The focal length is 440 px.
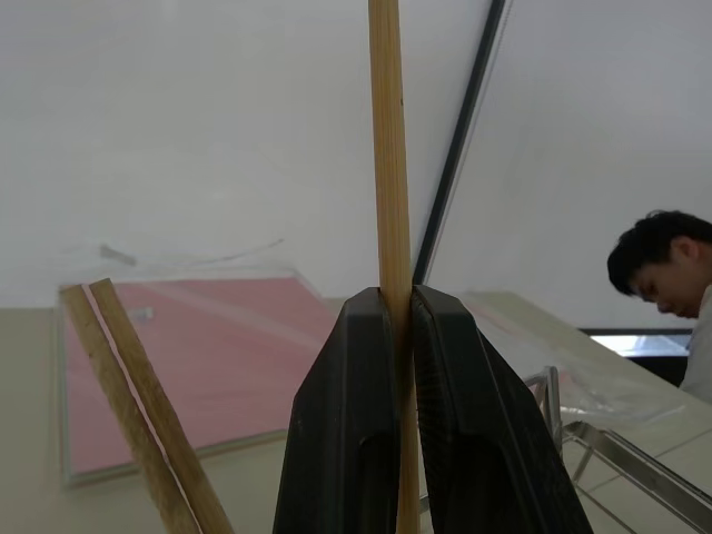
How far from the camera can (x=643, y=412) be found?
1.761ft

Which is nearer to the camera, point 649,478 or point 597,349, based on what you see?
point 649,478

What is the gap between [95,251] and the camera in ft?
2.020

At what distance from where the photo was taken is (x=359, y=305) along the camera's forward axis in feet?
0.268

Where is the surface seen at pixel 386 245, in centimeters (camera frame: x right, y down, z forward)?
(0.6, -0.5, 9.2)

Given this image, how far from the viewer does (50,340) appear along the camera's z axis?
0.420 m

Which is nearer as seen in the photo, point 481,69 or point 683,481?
point 683,481

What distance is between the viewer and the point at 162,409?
0.122 metres

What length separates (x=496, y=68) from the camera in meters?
0.873

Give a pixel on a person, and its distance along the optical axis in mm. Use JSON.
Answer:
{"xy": [668, 279], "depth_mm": 911}

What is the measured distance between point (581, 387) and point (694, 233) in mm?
591

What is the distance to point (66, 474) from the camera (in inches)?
11.46

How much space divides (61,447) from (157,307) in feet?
0.667

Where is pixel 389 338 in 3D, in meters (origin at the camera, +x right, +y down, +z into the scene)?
(0.006, 0.012, 0.073)

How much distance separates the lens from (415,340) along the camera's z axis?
83 mm

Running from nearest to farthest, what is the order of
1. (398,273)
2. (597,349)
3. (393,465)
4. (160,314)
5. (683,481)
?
(393,465), (398,273), (683,481), (160,314), (597,349)

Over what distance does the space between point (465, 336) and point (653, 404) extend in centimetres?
63.7
